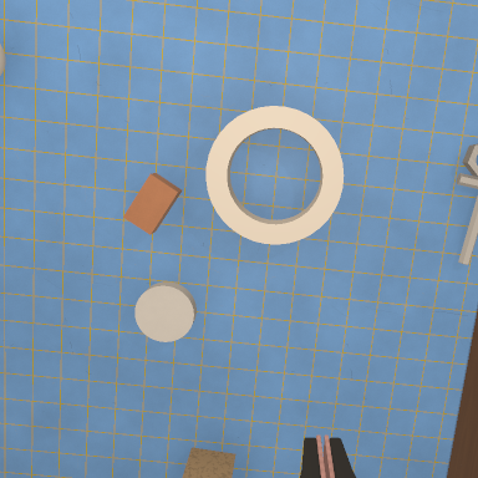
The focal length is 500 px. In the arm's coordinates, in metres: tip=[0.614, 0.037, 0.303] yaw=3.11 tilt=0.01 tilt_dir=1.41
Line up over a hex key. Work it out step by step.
Hex key: pixel (477, 212)
Where the gripper would land: (296, 235)
Gap right in the image ≈ 0.151 m
Gap up in the image ≈ 0.020 m
Image right, in the arm's axes = (cos(yaw), sin(yaw)) = (cos(3.11), sin(3.11)) = (-1.000, 0.032)
Image up, in the arm's axes = (-sin(yaw), cos(yaw)) = (-0.032, -1.000)
Move = gap right · image right + gap up · image up = 0.151 · (-1.000, 0.032) + 0.020 · (-0.032, -1.000) = (-0.152, -0.015) m
Goal = tip + move = (0.614, 0.037) + (-0.152, -0.015) = (0.462, 0.022) m
Length of the move = √((-0.152)² + (-0.015)²) = 0.153 m
Lined up before the move (within 0.02 m)? 0.153 ≥ 0.02, so no
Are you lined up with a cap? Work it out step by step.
Cap: pixel (166, 311)
Where the gripper would land: (296, 235)
Gap right in the image ≈ -0.110 m
Gap up in the image ≈ -0.070 m
Image right, in the arm's axes = (cos(yaw), sin(yaw)) = (cos(3.11), sin(3.11)) = (-1.000, 0.032)
Image up, in the arm's axes = (-sin(yaw), cos(yaw)) = (-0.032, -1.000)
Move = gap right · image right + gap up · image up = -0.110 · (-1.000, 0.032) + (-0.070) · (-0.032, -1.000) = (0.112, 0.066) m
Goal = tip + move = (0.614, 0.037) + (0.112, 0.066) = (0.726, 0.103) m
Length of the move = √(0.112² + 0.066²) = 0.130 m
Lined up (within 0.02 m)? 0.130 ≥ 0.02, so no
